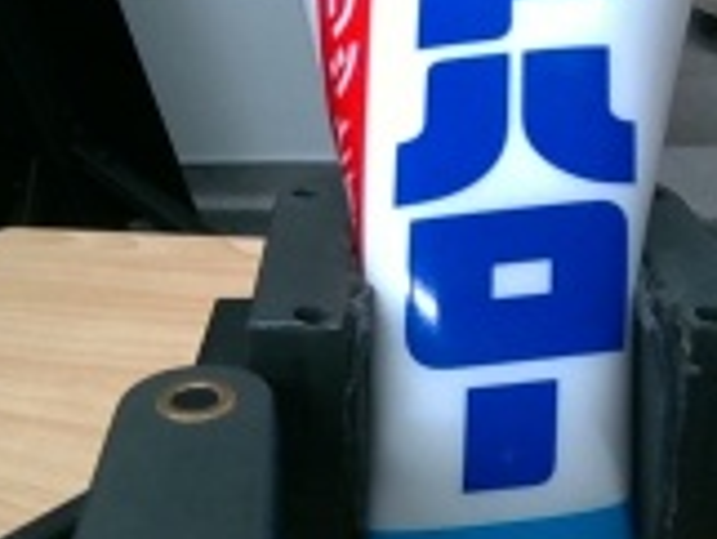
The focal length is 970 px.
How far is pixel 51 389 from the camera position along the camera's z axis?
1.460 feet

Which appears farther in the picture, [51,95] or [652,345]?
[51,95]

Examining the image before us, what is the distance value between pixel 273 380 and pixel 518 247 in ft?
0.08

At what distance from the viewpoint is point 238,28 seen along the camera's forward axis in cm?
153.4

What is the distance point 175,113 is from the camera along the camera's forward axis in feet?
5.58

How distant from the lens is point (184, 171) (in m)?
1.76

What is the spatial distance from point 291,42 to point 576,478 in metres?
1.48

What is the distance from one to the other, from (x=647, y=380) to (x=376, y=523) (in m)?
0.03

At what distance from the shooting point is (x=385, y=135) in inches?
3.37

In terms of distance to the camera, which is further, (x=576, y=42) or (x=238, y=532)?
(x=576, y=42)

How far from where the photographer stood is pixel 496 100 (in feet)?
0.28

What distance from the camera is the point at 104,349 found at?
1.507 ft

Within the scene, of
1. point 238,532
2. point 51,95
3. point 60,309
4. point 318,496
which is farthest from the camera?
point 51,95

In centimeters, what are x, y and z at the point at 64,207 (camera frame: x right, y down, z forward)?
(-47.6, -10.4, 158.3)

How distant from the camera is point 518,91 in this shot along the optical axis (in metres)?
0.08

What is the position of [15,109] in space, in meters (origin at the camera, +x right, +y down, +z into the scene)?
(-0.526, -0.248, 1.484)

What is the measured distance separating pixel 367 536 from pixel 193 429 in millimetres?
23

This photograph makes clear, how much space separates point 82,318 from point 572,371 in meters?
0.43

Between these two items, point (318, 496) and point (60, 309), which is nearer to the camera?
point (318, 496)

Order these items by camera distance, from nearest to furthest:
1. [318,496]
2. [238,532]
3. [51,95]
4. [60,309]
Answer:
1. [238,532]
2. [318,496]
3. [60,309]
4. [51,95]

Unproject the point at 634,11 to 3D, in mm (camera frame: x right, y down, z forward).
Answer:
(25, -23, 84)

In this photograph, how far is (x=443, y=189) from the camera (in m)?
0.08

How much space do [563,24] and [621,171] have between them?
0.01 metres
